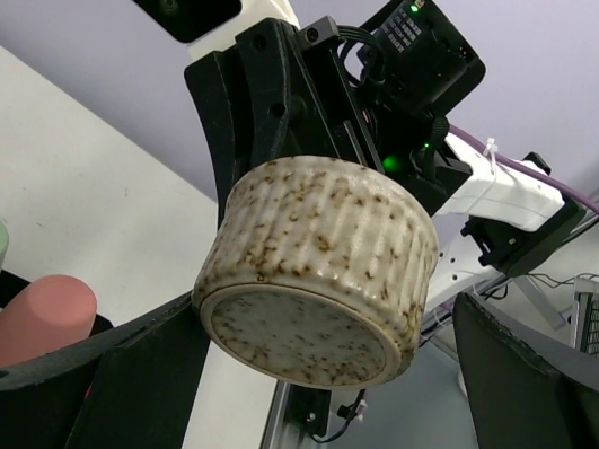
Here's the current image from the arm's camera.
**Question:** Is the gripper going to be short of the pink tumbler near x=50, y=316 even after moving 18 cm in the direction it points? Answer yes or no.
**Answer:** No.

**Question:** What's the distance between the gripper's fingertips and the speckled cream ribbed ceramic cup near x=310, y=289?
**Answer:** Around 5 cm, I'd say.

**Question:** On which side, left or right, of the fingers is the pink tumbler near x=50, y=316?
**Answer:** I'd say left.

